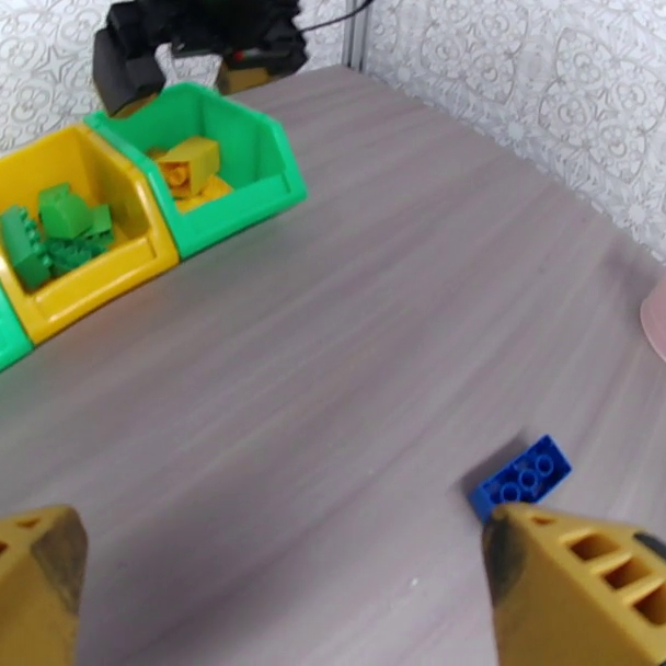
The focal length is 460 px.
1. Which of the blue brick seen at 541,468 or the yellow bin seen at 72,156 is nearest the gripper's fingertips?
blue brick
2. How far ahead of the fingertips, along the approach axis, is the green lego seen at 24,243 in meters? Digits only.
0.225
3. Which way should I jog the tool to line it up with the green lego seen at 24,243, left or right?
left
